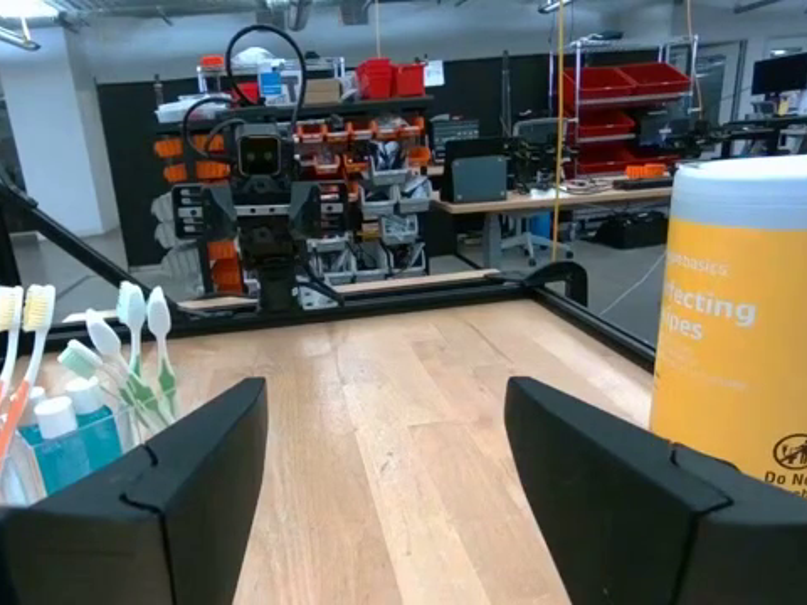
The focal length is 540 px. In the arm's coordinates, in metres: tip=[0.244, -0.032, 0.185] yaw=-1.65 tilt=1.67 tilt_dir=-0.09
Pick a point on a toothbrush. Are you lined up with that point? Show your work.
Toothbrush: pixel (37, 316)
Spot straight below the gripper: below the image
Error right in the image: about -0.210 m
Error up in the image: about 0.240 m
Image right, in the arm's axes = (cos(yaw), sin(yaw)) = (cos(-1.65), sin(-1.65)) = (-0.079, -0.997)
Image up, in the arm's axes = (-sin(yaw), cos(yaw)) = (0.997, -0.079)
Move = error right * image right + error up * image up = -0.210 * (-0.079, -0.997) + 0.240 * (0.997, -0.079) = (0.256, 0.190) m
Target = tip + move = (0.244, -0.032) + (0.256, 0.190) = (0.500, 0.158) m
Length of the move = sqrt(0.256^2 + 0.190^2) = 0.319 m
Lined up (within 0.02 m)? 0.319 >= 0.02, so no
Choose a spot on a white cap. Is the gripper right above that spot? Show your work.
White cap: pixel (56, 419)
Spot straight below the gripper: below the image
Error right in the image: about -0.198 m
Error up in the image: about 0.216 m
Image right, in the arm's axes = (cos(yaw), sin(yaw)) = (cos(-1.65), sin(-1.65)) = (-0.079, -0.997)
Image up, in the arm's axes = (-sin(yaw), cos(yaw)) = (0.997, -0.079)
Move = error right * image right + error up * image up = -0.198 * (-0.079, -0.997) + 0.216 * (0.997, -0.079) = (0.231, 0.180) m
Target = tip + move = (0.244, -0.032) + (0.231, 0.180) = (0.475, 0.148) m
Length of the move = sqrt(0.231^2 + 0.180^2) = 0.293 m
Lined up (within 0.02 m)? 0.293 >= 0.02, so no
